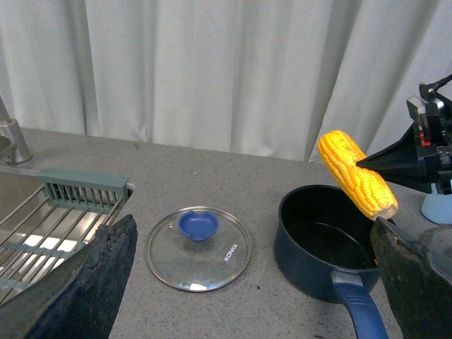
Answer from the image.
1. Planning a pinch grasp on the corn: how wide is it?
Approximately 33 mm
2. Report the depth value at the corn.
Approximately 299 mm
3. Could you tell me how long the corn is in the real world?
Approximately 125 mm
